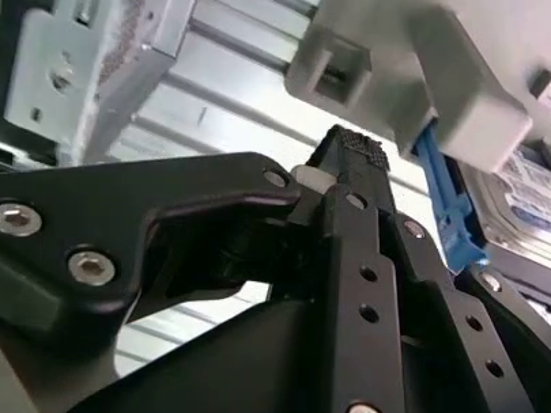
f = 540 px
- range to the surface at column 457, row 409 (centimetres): 7.8
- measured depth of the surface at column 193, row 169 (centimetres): 10.3
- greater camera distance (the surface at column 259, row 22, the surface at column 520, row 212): surface at column 259, row 22
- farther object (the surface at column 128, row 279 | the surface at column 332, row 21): surface at column 332, row 21
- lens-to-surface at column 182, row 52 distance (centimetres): 34.9
